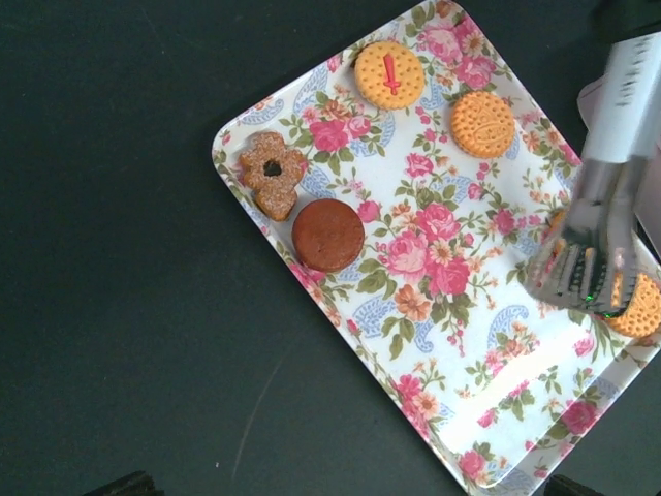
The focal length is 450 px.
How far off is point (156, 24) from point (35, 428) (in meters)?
0.25

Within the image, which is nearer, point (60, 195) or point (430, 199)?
point (60, 195)

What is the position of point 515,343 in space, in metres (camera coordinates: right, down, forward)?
(0.126, 0.065, 0.299)

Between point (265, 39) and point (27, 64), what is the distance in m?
0.14

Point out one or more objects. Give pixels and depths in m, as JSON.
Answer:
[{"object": "orange cookie", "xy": [643, 306], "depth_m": 0.309}]

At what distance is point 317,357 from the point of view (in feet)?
0.91

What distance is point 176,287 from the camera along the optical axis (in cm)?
27.1

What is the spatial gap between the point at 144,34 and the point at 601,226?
0.30 metres

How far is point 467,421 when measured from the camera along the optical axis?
28.5 cm

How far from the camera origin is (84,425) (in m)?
0.25

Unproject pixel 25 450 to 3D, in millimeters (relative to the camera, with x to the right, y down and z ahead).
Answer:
(-163, 108, 245)

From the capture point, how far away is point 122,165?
0.28 meters

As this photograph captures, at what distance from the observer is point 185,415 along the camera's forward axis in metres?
0.26

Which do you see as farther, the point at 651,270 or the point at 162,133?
the point at 651,270

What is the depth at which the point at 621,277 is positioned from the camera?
0.827 feet

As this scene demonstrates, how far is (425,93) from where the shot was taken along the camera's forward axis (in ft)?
1.04

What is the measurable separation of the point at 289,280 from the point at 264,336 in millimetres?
37

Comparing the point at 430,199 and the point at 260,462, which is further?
the point at 430,199
